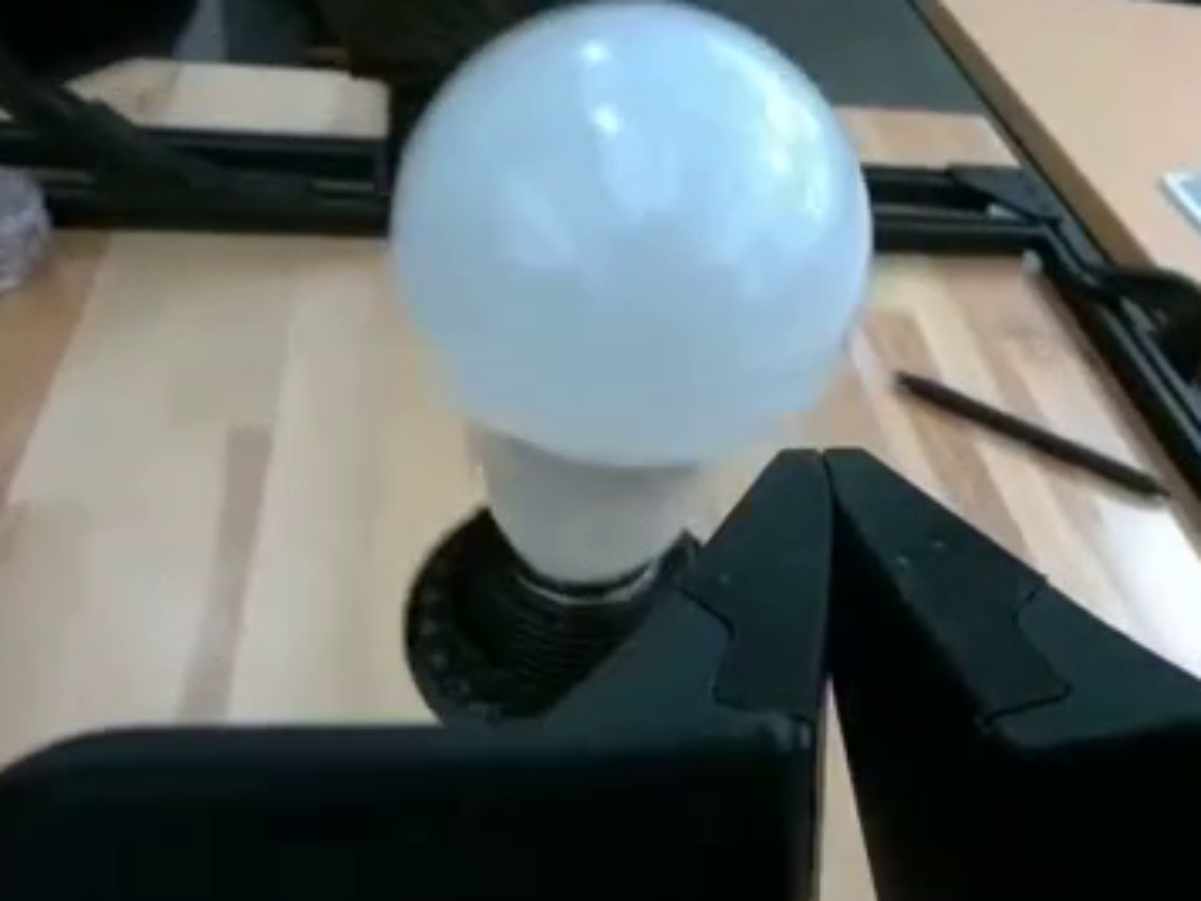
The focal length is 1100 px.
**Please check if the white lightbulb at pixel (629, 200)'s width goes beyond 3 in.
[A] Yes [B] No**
B

